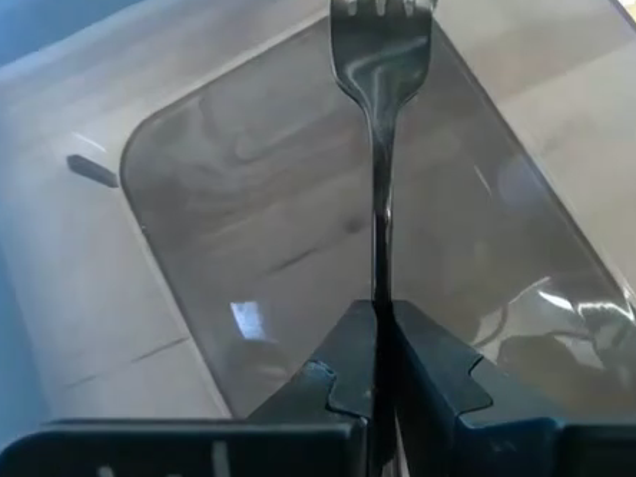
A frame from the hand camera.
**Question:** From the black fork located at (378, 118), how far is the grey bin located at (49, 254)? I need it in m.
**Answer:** 0.124 metres

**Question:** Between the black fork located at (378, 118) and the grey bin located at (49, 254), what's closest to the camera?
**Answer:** the black fork

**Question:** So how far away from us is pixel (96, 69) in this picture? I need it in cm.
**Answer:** 17.4 centimetres

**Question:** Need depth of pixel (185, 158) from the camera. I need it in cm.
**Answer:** 16.3 centimetres

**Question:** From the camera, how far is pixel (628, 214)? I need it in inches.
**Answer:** 5.5 inches

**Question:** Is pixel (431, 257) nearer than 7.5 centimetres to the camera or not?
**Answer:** no

